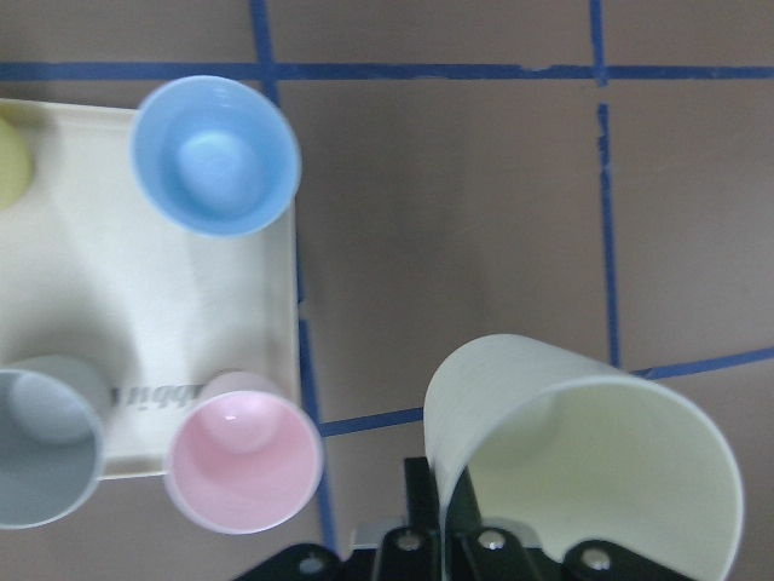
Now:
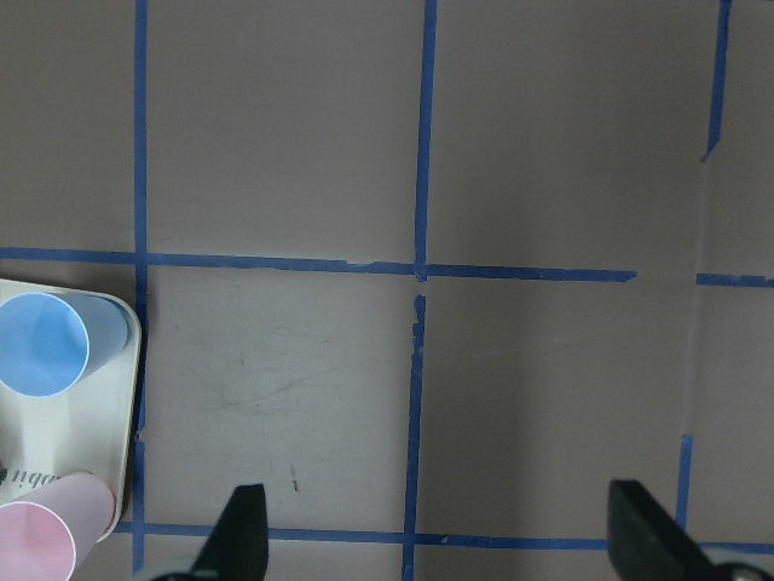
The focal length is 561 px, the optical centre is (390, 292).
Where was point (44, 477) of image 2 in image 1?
[177, 390]
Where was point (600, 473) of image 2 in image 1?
out of view
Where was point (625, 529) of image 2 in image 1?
on the gripper
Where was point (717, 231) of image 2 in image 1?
out of view
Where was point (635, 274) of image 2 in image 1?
out of view
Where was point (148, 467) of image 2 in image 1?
[315, 352]
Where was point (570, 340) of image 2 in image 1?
[747, 140]
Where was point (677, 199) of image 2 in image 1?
out of view
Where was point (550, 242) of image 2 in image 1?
[727, 32]
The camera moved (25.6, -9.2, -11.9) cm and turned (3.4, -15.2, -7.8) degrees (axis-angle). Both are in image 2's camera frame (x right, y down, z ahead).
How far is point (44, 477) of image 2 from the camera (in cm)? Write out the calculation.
Same point in image 1: (177, 390)
Lens distortion: small
With the camera's turn undone = (177, 390) rotated by (-3.4, 15.2, 7.8) degrees = (321, 399)
Parallax in x = 321 - 44 = 277 px
Pixels from centre = 321 - 390 = -69 px
Depth = (focal length · move right - pixels from centre · move ahead) / parallax = (561 · 25.6 - (-69) · (-11.9)) / 277 = (14361.6 - 821.1) / 277 = 13540.5 / 277 = 48.9 cm
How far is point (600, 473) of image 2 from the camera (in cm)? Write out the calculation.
Same point in image 1: out of view, so can't triangulate
Depth ≈ 49.5 cm
